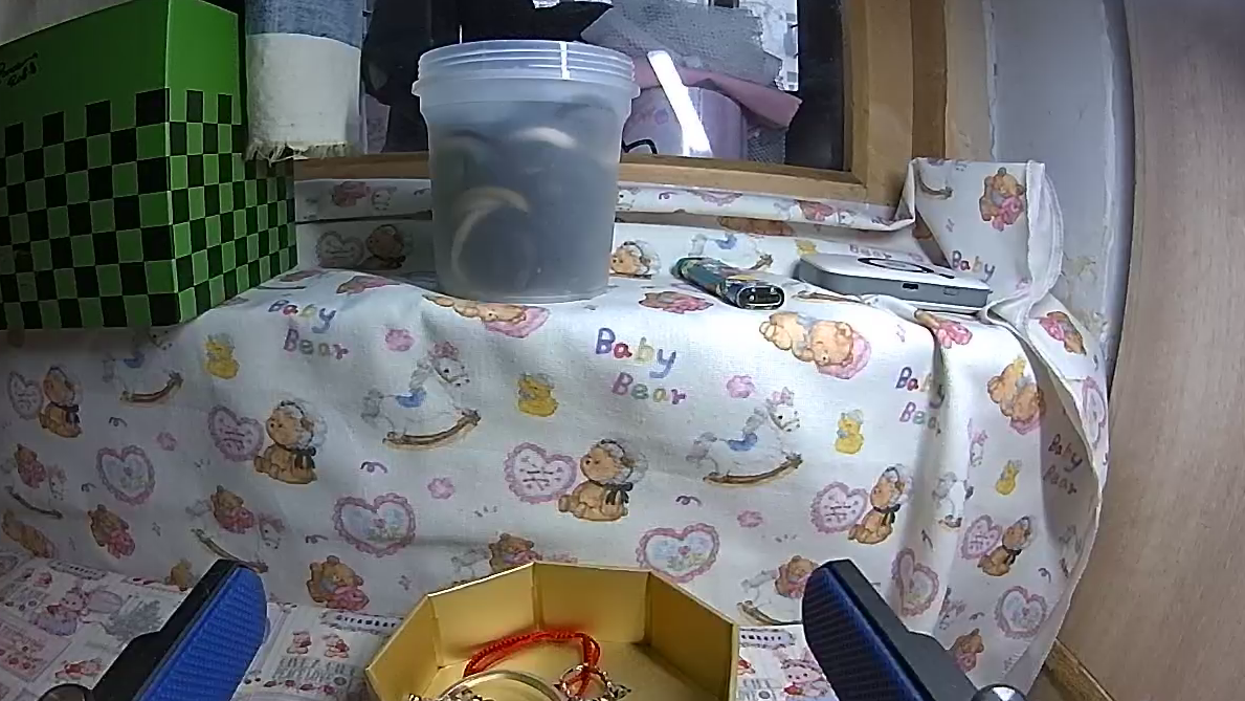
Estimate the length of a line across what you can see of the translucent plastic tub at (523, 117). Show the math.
Actual size ≈ 7.7 cm
Opposite edges: (430, 171), (617, 171)
Apparent size = 617 - 430 = 187 px
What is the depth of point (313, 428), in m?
0.256
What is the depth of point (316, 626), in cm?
26.6
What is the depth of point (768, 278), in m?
0.286
